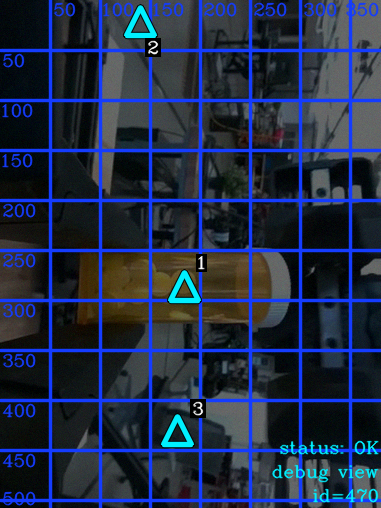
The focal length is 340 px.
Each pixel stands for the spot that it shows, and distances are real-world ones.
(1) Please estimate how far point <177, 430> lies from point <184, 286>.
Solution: about 3.13 m
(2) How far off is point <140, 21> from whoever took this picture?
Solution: about 2.76 m
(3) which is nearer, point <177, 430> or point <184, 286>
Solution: point <184, 286>
